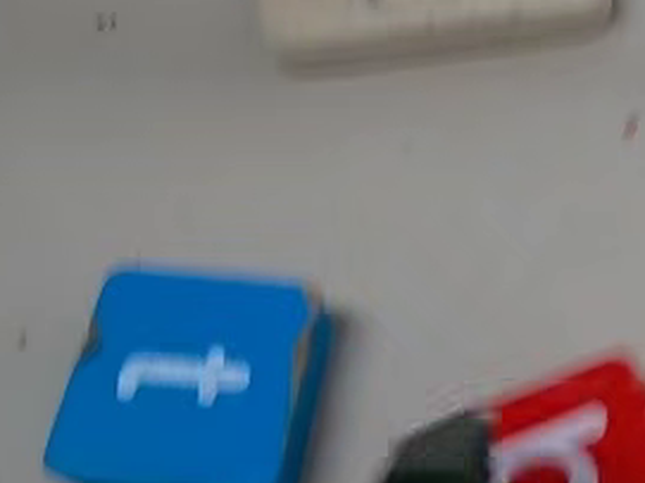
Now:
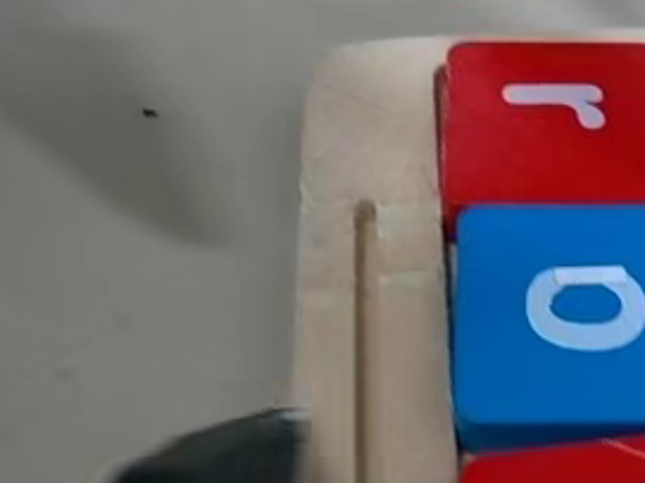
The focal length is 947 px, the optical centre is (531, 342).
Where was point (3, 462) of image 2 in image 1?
out of view
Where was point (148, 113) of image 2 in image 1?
out of view
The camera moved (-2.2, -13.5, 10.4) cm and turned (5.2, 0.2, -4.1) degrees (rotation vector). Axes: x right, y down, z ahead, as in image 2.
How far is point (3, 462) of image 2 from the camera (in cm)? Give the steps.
Same point in image 1: out of view, so can't triangulate
Depth by eye ≈ 10.8 cm
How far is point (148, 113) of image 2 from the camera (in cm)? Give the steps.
Same point in image 1: out of view, so can't triangulate
Depth by eye ≈ 13.9 cm
